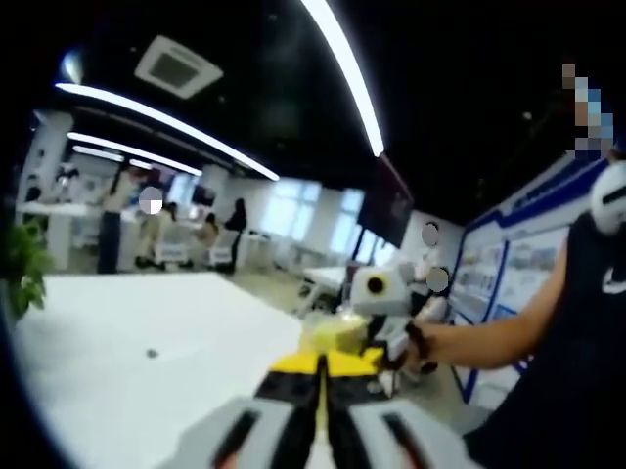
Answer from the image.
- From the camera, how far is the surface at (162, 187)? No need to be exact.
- The surface at (162, 187) sits about 235 cm away.
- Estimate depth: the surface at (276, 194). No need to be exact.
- Estimated at 513 cm.
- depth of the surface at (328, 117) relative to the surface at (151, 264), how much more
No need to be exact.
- Close to 57 cm.
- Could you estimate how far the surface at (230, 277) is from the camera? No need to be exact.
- 334 cm or so.
